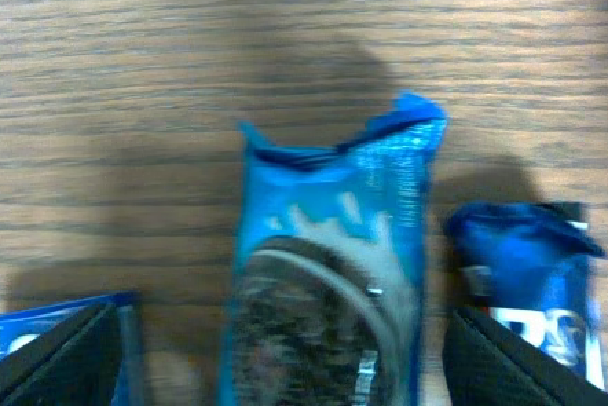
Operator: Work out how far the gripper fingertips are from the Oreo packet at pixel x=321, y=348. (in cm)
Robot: 1.4 centimeters
